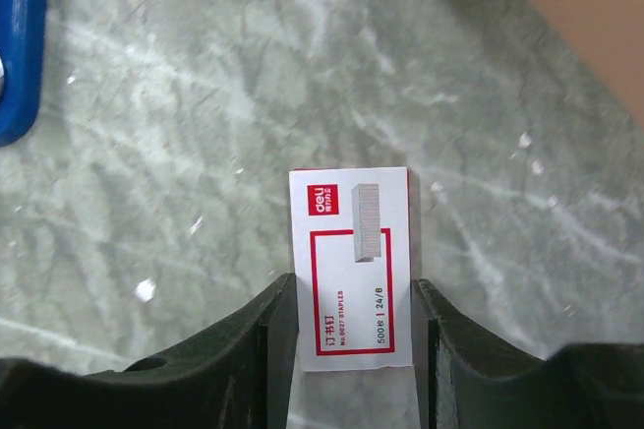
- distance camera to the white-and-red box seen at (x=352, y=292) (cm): 14.3
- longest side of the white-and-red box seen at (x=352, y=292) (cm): 6.7
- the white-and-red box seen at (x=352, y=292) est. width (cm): 3.8
